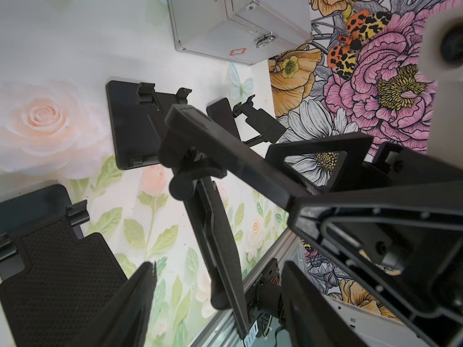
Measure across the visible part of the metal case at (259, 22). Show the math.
Real span ≈ 27.5 cm
Endpoints: (171, 22), (309, 22)
Span in pixels = 309 - 171 = 138 px
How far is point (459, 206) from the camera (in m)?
0.077
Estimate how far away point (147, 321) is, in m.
0.069
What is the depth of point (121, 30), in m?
0.302
